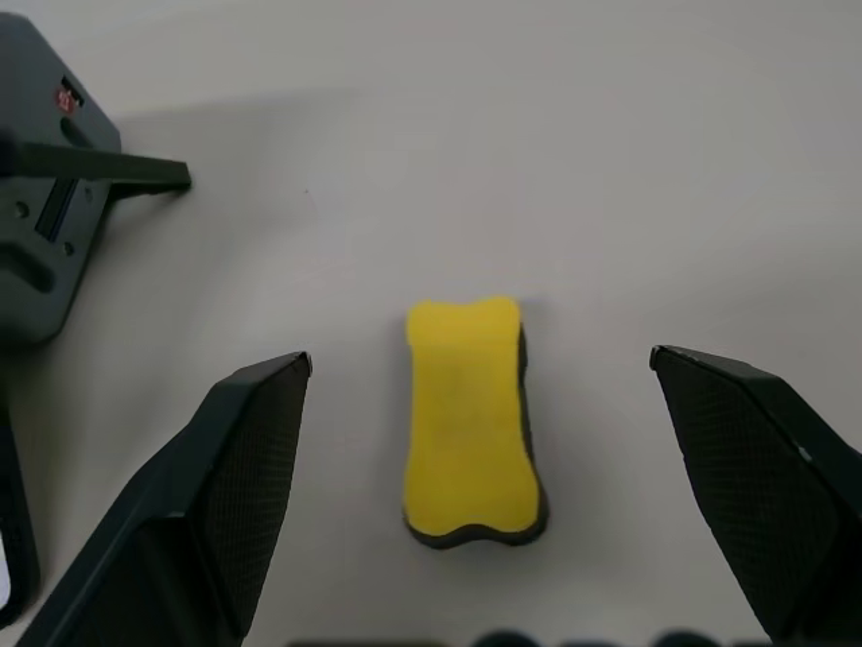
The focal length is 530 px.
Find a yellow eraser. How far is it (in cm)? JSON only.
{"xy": [472, 479], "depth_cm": 14.0}
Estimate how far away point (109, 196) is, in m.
0.250
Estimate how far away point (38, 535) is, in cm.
16.0
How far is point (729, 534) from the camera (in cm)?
7.9
